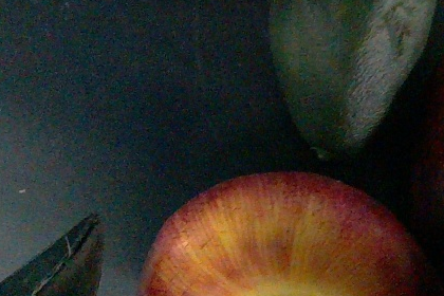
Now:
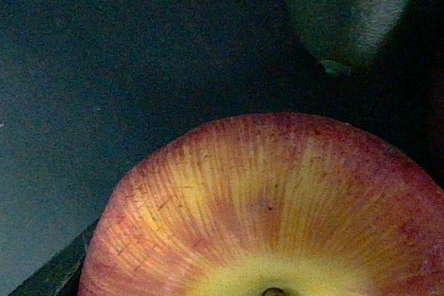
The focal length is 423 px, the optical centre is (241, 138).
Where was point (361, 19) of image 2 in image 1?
[347, 118]
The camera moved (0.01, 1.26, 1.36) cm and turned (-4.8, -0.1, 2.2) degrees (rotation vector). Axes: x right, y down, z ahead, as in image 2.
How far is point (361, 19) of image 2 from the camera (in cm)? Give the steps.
Match in image 1: (347, 118)
Lens distortion: small
Without the rotation = (347, 118) rotated by (4.8, 0.1, -2.2) degrees = (347, 78)
Shift in y = 78 - 19 = 59 px
Pixels from centre = 78 - 138 = -60 px
Depth = (focal length · move down - pixels from centre · move ahead) / shift = (423 · 1.26 - (-60) · 1.36) / 59 = (532.98 - (-81.6)) / 59 = 614.58 / 59 = 10.4 cm
